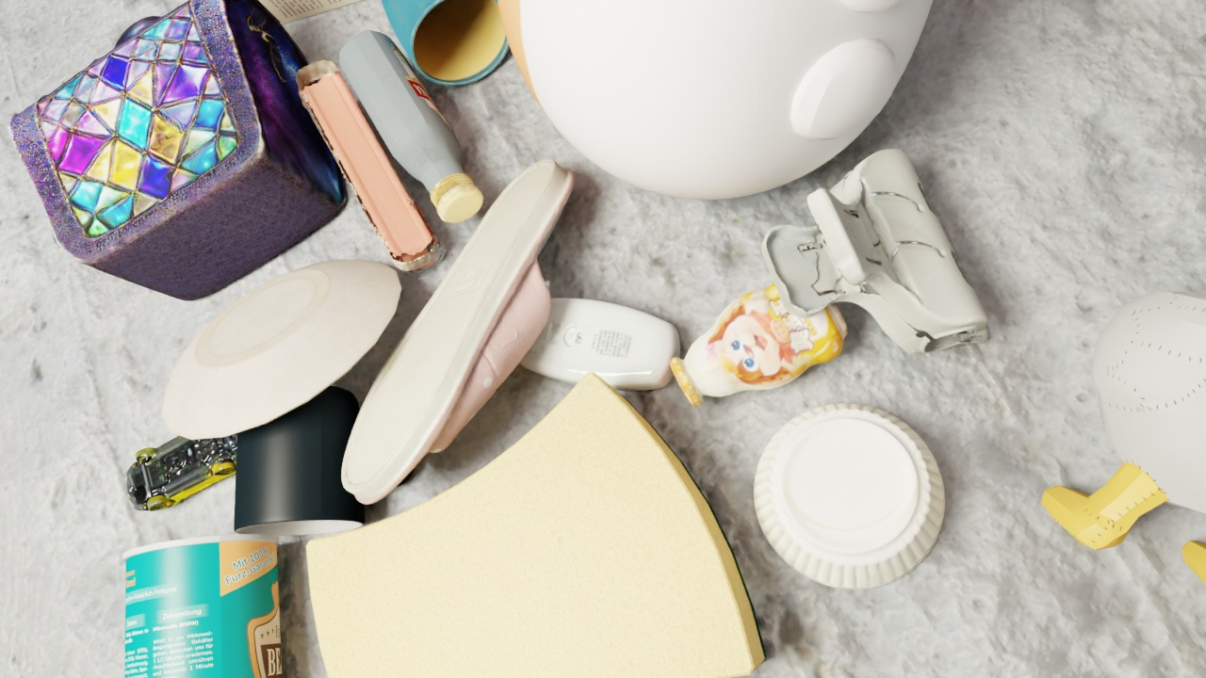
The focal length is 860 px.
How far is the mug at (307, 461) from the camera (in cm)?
61.1
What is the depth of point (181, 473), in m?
0.650
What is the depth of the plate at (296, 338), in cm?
61.5
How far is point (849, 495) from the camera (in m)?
0.483
